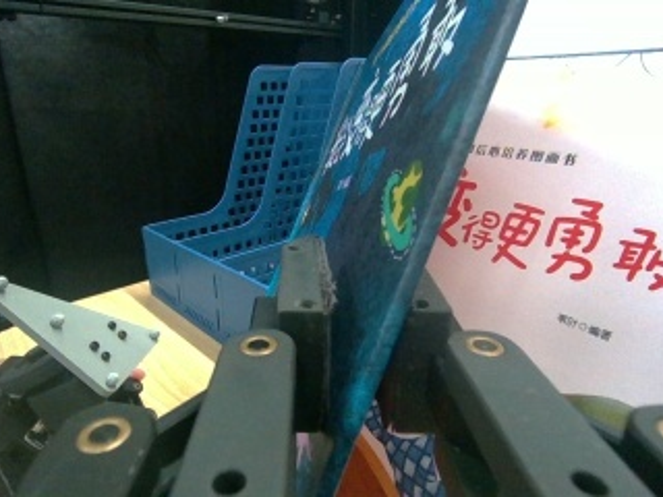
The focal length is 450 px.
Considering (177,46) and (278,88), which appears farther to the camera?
(177,46)

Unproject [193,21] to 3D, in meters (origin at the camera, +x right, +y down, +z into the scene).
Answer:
(-0.374, -0.615, 1.194)

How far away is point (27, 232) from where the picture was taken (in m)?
1.068

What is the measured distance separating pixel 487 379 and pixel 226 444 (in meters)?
0.039

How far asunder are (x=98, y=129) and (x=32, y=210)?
26.1cm

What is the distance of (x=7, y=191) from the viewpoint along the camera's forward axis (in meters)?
1.018

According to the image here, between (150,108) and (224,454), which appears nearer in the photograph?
(224,454)

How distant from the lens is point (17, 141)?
1.012m

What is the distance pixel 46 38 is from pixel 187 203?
0.553 metres

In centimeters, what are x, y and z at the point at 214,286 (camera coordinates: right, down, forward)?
(-11.3, 3.7, 43.0)

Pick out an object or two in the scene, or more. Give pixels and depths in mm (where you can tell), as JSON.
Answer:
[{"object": "book", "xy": [407, 195]}, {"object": "file holder", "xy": [231, 239], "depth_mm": 537}]

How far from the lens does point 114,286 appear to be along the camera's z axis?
50.03 inches

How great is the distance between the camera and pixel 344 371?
0.086 metres

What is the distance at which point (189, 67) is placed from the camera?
1.262 meters

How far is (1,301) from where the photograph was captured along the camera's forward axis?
0.580ft

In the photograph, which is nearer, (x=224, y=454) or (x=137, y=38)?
(x=224, y=454)

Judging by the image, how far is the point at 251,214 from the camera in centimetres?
63.2

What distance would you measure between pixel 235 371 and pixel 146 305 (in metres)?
0.512
